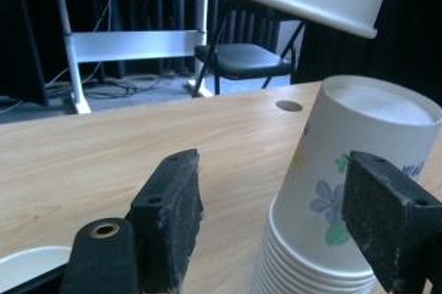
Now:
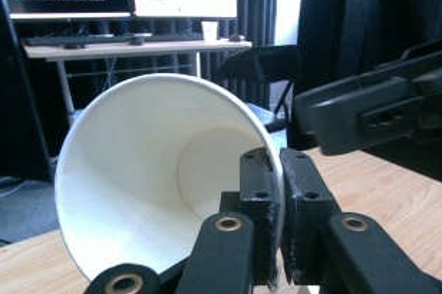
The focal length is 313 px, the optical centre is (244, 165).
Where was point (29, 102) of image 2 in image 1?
[22, 14]
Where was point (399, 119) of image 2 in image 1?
moved
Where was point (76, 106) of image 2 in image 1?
[73, 28]
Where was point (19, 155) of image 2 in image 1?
[11, 73]
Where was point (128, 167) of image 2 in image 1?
out of view
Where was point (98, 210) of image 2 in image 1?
out of view
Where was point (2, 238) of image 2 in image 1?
out of view
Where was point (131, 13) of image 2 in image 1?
out of view
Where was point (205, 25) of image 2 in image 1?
out of view
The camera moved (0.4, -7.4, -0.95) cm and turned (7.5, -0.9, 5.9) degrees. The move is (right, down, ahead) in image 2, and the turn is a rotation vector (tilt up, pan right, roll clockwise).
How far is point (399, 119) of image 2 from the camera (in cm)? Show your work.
Match in image 1: it moved, so can't triangulate
Depth ≈ 12.6 cm
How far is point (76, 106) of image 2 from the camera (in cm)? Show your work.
Match in image 1: (73, 28)
Lens distortion: small
Without the rotation = (73, 28) rotated by (-7.5, 0.9, -5.9) degrees = (76, 92)
Disparity in y = 92 - 106 = -14 px
Pixels from centre = 92 - 165 = -73 px
Depth = (focal length × move down - pixels from centre × move ahead) / disparity = (313 × (-7.4) - (-73) × (-0.95)) / (-14) = (-2316.2 - 69.35) / (-14) = -2385.55 / (-14) = 170.4 cm
